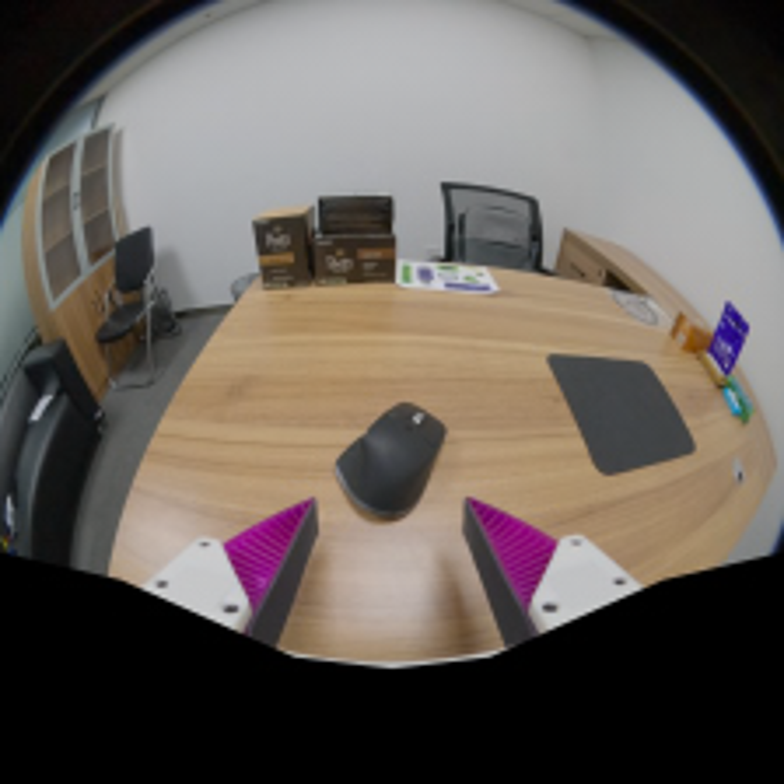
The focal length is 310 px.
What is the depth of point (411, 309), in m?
0.485
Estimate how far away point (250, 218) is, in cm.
146.2
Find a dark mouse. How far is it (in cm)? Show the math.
Position in the image: (386, 470)
Endpoints: (369, 433), (421, 485)
Span in pixels = sqrt((421 - 369)**2 + (485 - 433)**2) = 74 px
Physical span ~ 6.1 cm
Depth = focal length * physical span / span in pixels = 310 * 6.1 / 74 = 25.6 cm
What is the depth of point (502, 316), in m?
0.485
